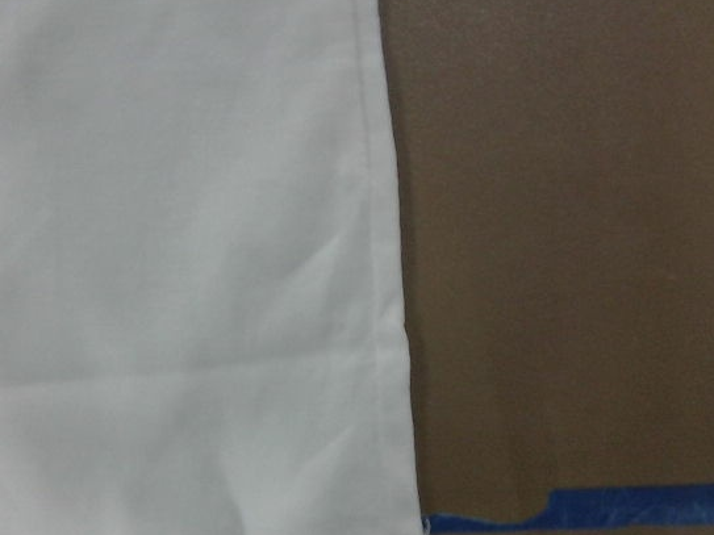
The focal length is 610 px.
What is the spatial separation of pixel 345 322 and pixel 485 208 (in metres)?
0.045

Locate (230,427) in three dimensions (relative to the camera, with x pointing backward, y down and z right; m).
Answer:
(-0.151, 0.040, -0.031)

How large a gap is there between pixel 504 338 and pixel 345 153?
60mm

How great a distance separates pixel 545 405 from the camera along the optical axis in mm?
152

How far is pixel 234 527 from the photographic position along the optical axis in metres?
0.151

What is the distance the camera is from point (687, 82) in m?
0.149

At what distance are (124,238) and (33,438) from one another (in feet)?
0.181

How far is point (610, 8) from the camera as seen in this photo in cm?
14.9

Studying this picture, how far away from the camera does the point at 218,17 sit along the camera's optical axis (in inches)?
5.85

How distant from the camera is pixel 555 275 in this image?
0.151 meters

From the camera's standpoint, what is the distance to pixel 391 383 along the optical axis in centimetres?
15.1

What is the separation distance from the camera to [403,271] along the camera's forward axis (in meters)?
0.152

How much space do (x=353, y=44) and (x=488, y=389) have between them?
0.301ft

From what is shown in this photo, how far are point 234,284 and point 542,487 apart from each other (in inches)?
3.58

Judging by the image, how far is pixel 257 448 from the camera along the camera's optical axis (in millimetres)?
151

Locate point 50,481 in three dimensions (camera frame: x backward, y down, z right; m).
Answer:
(-0.152, 0.054, -0.077)

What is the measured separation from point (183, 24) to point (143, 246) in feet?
0.184

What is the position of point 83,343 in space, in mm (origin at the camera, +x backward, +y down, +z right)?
(-151, 19, -68)
